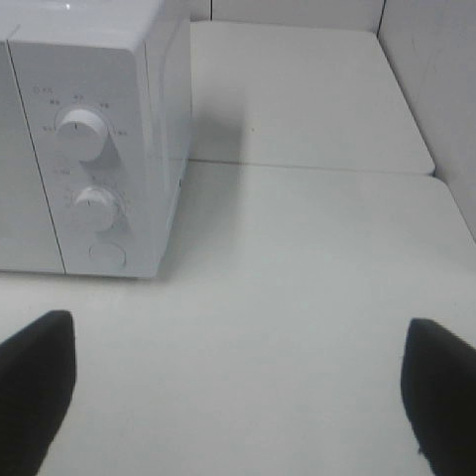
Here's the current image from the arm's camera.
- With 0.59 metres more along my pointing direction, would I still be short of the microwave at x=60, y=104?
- No
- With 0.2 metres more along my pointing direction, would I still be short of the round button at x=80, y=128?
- Yes
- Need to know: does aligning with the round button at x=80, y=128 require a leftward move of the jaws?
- Yes
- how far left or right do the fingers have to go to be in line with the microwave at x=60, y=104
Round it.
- Left: 13 centimetres
